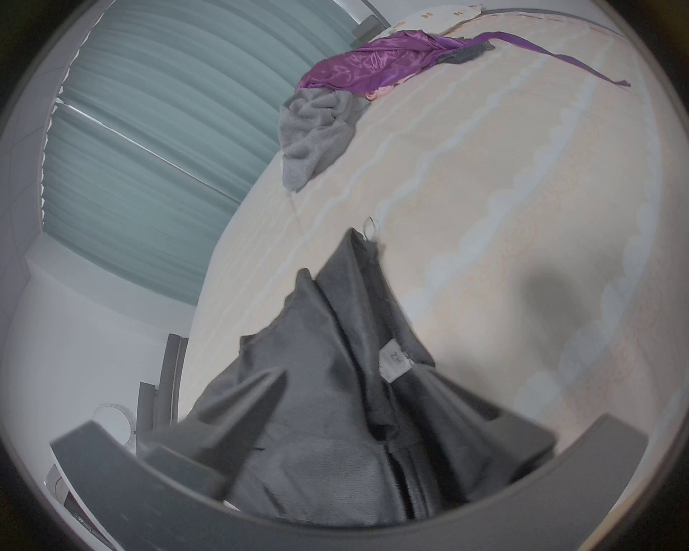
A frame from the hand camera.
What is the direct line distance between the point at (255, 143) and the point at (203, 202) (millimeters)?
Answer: approximately 671 mm
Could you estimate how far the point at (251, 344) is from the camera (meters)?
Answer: approximately 0.181 m
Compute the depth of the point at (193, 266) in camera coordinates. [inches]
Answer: approximately 66.7 in
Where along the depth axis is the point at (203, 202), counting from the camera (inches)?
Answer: approximately 51.0 in
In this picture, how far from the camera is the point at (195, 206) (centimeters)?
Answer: approximately 129.1 cm
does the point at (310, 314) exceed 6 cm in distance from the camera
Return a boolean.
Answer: true
